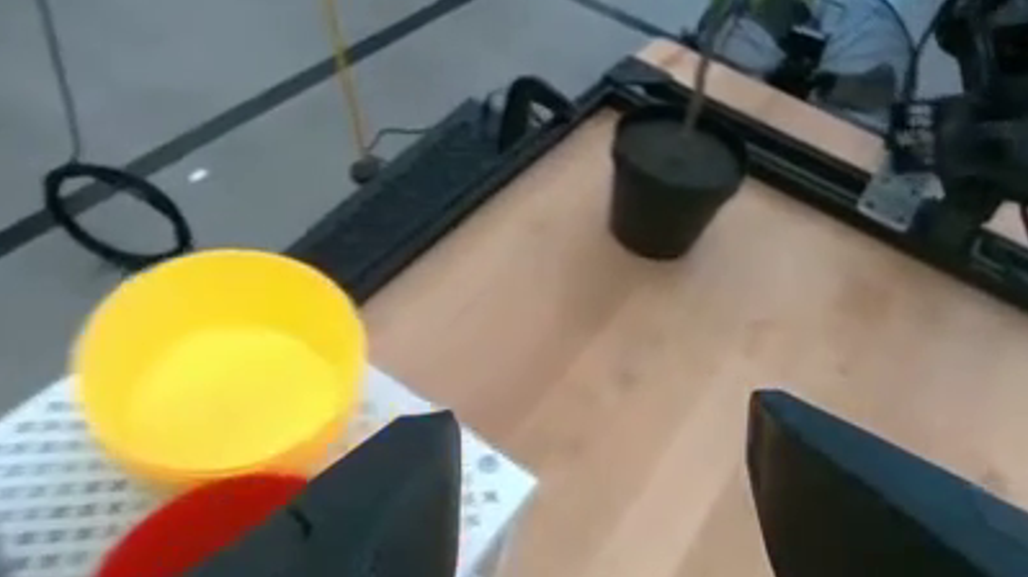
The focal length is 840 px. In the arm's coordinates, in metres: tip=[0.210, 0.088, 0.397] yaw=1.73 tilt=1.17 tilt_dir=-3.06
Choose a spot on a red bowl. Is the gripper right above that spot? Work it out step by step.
Red bowl: at (166, 542)
Where the gripper would land: below the picture
Offset right in the picture ≈ -0.107 m
Offset up in the picture ≈ 0.091 m
Picture right, in the arm's axes = (cos(yaw), sin(yaw)) = (cos(1.73), sin(1.73)) = (-0.159, 0.987)
Picture up, in the arm's axes = (-sin(yaw), cos(yaw)) = (-0.987, -0.159)
Move = offset right × picture right + offset up × picture up = -0.107 × (-0.159, 0.987) + 0.091 × (-0.987, -0.159) = (-0.073, -0.120) m
Goal = tip + move = (0.210, 0.088) + (-0.073, -0.120) = (0.137, -0.032) m
Distance to move = √((-0.073)² + (-0.120)²) = 0.140 m
Lined up (within 0.02 m)? 0.140 ≥ 0.02, so no
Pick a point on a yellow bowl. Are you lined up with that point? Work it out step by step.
Yellow bowl: at (217, 359)
Where the gripper would land: below the picture
Offset right in the picture ≈ -0.115 m
Offset up in the picture ≈ 0.196 m
Picture right, in the arm's axes = (cos(yaw), sin(yaw)) = (cos(1.73), sin(1.73)) = (-0.159, 0.987)
Picture up, in the arm's axes = (-sin(yaw), cos(yaw)) = (-0.987, -0.159)
Move = offset right × picture right + offset up × picture up = -0.115 × (-0.159, 0.987) + 0.196 × (-0.987, -0.159) = (-0.175, -0.145) m
Goal = tip + move = (0.210, 0.088) + (-0.175, -0.145) = (0.035, -0.057) m
Distance to move = √((-0.175)² + (-0.145)²) = 0.227 m
Lined up (within 0.02 m)? 0.227 ≥ 0.02, so no
